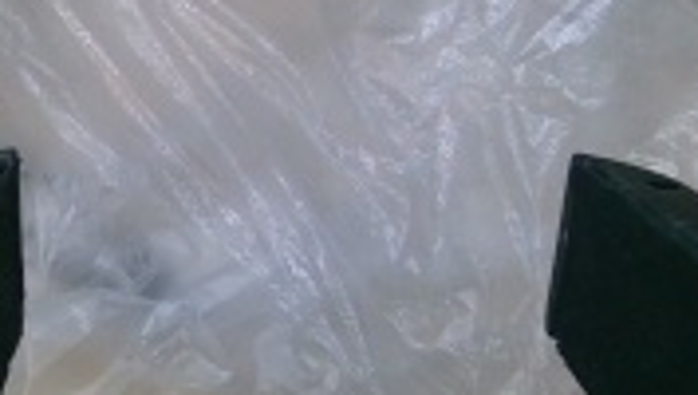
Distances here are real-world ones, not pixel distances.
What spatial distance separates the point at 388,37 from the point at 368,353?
0.074 metres

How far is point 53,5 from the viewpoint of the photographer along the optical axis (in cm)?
19.0

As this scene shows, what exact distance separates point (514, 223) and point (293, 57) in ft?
0.198

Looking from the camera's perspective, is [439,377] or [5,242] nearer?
[5,242]

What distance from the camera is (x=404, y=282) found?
183mm

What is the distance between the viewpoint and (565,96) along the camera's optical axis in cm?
18.9

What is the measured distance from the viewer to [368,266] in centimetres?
18.4

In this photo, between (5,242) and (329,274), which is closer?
(5,242)

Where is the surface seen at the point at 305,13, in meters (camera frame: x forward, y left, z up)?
(0.202, 0.011, 0.043)

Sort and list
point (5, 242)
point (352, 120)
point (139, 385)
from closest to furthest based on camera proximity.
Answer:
1. point (5, 242)
2. point (139, 385)
3. point (352, 120)

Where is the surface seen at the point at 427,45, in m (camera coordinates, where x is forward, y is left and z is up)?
(0.202, -0.018, 0.035)

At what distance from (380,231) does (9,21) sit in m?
0.096

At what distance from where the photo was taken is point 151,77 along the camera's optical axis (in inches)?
7.39

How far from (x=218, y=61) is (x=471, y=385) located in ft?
0.285

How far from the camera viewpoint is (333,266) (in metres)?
0.182

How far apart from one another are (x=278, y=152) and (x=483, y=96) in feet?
0.154

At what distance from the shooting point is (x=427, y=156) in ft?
0.637

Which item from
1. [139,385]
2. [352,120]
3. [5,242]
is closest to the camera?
[5,242]

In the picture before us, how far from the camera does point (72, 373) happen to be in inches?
6.78

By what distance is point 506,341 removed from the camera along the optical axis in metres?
0.176

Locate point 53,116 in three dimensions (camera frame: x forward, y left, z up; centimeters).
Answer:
(18.1, 6.5, 1.8)

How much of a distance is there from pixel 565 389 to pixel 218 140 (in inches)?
3.33
